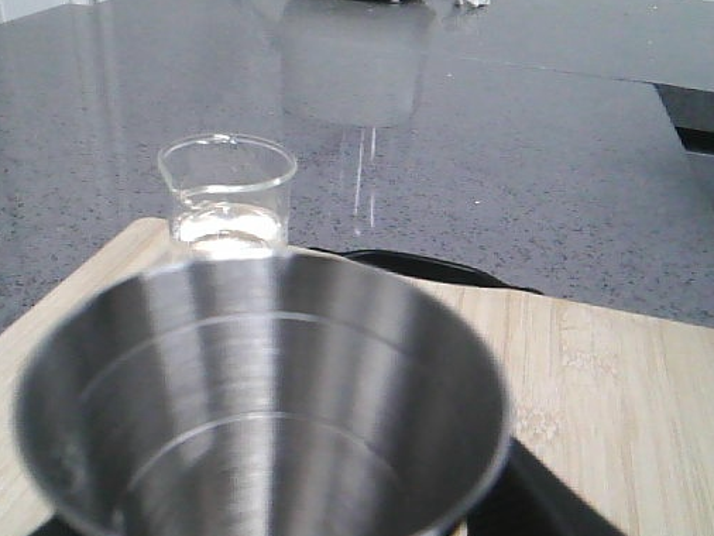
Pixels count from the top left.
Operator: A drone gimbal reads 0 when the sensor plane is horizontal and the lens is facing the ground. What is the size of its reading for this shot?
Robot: 59°
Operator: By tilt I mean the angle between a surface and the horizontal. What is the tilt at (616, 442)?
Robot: 1°
